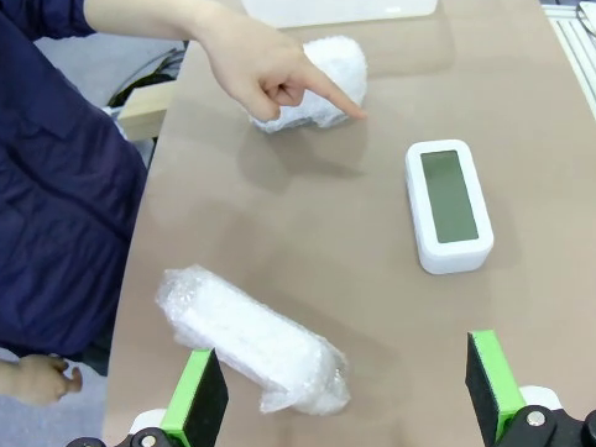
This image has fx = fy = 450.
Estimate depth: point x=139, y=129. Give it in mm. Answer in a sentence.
From the lens, point x=139, y=129 is about 1717 millimeters away.
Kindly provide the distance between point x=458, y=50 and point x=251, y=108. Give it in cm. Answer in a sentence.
The straight-line distance between point x=458, y=50 and point x=251, y=108 is 35.6 centimeters.
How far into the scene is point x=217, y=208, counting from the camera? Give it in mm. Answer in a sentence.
The camera sees point x=217, y=208 at a depth of 532 millimeters.
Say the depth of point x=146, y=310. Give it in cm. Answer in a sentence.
The range from the camera to point x=146, y=310 is 48.4 centimeters.
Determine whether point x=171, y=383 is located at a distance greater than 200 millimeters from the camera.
yes
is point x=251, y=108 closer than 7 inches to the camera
no
